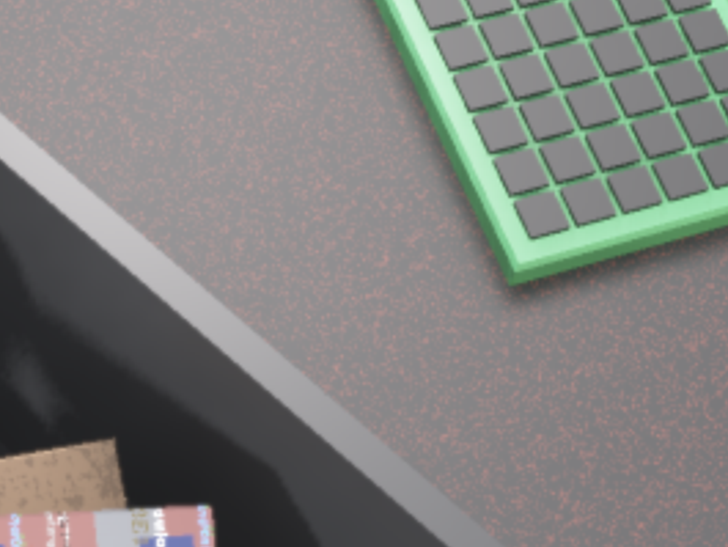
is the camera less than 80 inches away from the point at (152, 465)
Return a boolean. True
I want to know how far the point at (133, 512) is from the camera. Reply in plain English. About 32.7 inches from the camera.
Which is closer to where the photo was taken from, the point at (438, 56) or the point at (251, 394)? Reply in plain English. Looks like the point at (251, 394).
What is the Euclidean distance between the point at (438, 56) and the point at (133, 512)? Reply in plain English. Close to 12.7 inches.
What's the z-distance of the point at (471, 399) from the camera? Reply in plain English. Somewhere near 41.2 inches.
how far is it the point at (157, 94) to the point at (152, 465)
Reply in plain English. Estimated: 8.1 inches.
